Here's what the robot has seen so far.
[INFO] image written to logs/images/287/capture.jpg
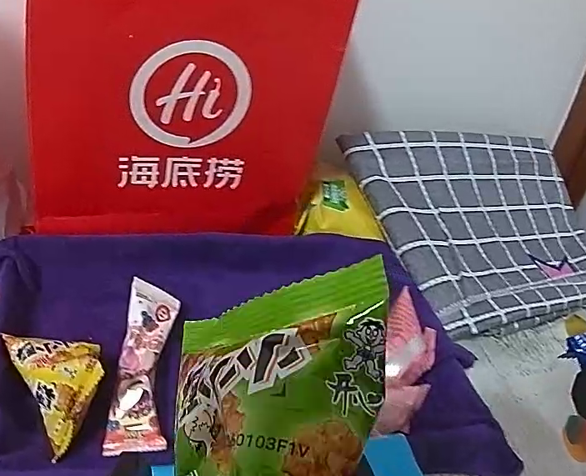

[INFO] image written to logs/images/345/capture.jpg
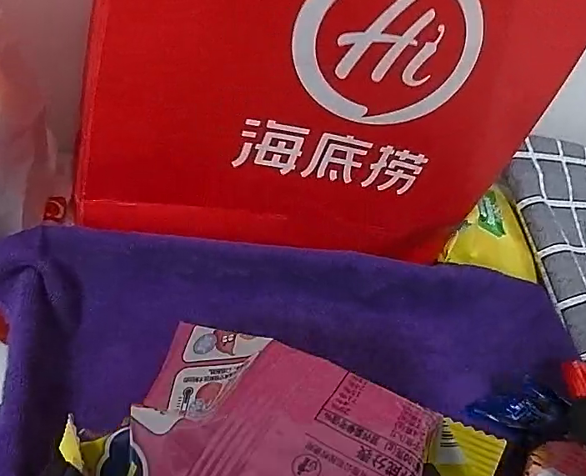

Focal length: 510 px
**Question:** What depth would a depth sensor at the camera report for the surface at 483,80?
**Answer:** 22.2 cm

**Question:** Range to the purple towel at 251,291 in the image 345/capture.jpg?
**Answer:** 25.9 cm

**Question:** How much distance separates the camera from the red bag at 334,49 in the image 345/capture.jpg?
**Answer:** 19.4 cm

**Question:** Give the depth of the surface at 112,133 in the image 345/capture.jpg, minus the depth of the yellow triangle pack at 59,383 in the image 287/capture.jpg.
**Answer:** -5.5 cm

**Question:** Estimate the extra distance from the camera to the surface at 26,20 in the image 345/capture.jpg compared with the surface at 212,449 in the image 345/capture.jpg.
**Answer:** 14.8 cm

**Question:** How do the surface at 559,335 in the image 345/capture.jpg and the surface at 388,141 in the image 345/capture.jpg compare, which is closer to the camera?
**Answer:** The surface at 388,141 in the image 345/capture.jpg

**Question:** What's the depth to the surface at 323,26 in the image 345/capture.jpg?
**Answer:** 18.5 cm

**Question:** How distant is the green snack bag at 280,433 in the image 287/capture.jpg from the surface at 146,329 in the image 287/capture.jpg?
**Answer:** 24.6 cm

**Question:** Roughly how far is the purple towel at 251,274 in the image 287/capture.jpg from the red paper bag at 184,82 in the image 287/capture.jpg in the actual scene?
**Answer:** 17.2 cm

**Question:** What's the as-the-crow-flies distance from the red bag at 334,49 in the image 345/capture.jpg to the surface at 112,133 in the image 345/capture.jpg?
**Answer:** 9.4 cm

